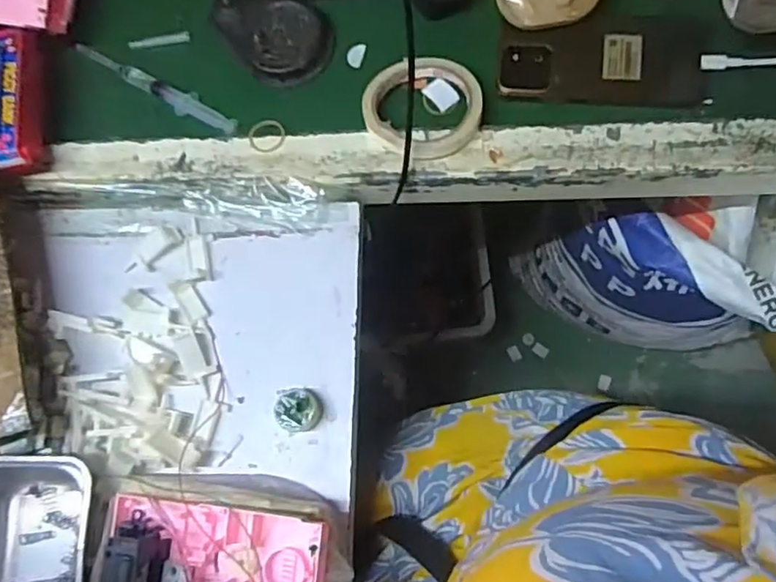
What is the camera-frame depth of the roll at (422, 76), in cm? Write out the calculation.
Edge pixels: (362, 109), (483, 109)
Real size across the line of sight ≈ 10.0 cm
Apparent size = 483 - 362 = 121 px
Focal length ≈ 590 px
Depth = focal length × real size / apparent size = 590 × 10.0 / 121 = 48.8 cm
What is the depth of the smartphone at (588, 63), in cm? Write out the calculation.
Edge pixels: (498, 63), (700, 63)
Real size across the line of sight ≈ 16.9 cm
Apparent size = 700 - 498 = 202 px
Depth = focal length × real size / apparent size = 590 × 16.9 / 202 = 49.4 cm
